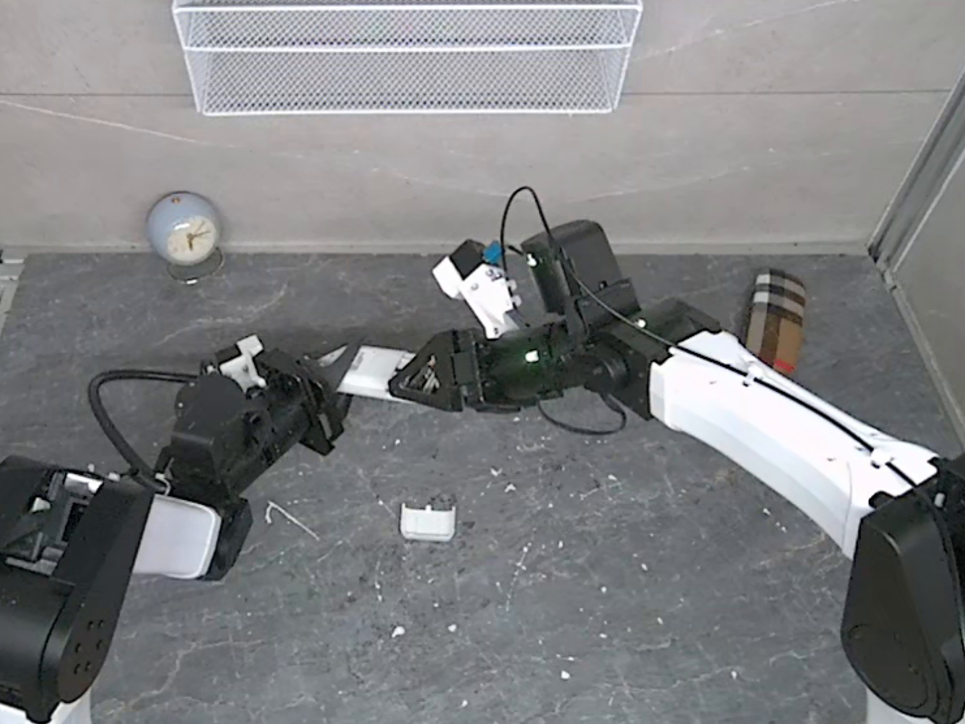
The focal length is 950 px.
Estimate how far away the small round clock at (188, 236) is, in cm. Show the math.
Physical size ≈ 11.9 cm
Edges: (162, 195), (215, 277)
Apparent size = √((215 − 162)² + (277 − 195)²) = 98 px
Distance = focal length × physical size / apparent size = 950 × 11.9 / 98 = 115.4 cm
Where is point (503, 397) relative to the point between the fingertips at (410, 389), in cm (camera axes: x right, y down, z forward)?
7.6, 0.3, -6.9
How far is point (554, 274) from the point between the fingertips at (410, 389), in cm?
19.5
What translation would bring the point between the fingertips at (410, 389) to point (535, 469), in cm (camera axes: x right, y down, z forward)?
13.9, 9.6, 17.0
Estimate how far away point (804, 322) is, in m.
1.14
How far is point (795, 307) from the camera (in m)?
1.14
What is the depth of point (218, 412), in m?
0.76
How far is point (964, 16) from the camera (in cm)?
101.5
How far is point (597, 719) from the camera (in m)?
0.86
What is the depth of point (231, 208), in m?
1.21
